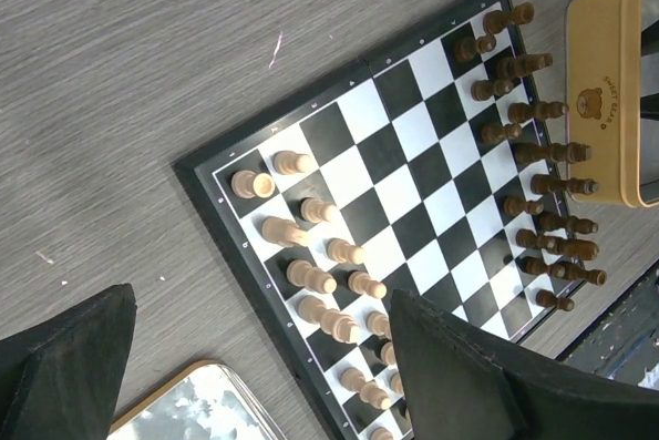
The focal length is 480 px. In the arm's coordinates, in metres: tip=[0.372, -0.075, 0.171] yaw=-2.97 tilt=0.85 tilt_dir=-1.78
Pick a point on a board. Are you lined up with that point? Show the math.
Board: pixel (388, 120)
Spot straight below the gripper: (163, 244)
Gap right in the image: about 0.151 m
Gap up in the image: about 0.080 m
Image right, in the arm's axes = (cos(yaw), sin(yaw)) = (cos(-2.97), sin(-2.97)) = (-0.985, -0.171)
Image up, in the arm's axes = (-sin(yaw), cos(yaw)) = (0.171, -0.985)
Move = gap right * image right + gap up * image up = 0.151 * (-0.985, -0.171) + 0.080 * (0.171, -0.985) = (-0.135, -0.105) m
New position = tip + move = (0.372, -0.075) + (-0.135, -0.105) = (0.237, -0.180) m
Length of the move = sqrt((-0.135)^2 + (-0.105)^2) = 0.171 m
Lined up (within 0.02 m)? 0.171 >= 0.02, so no
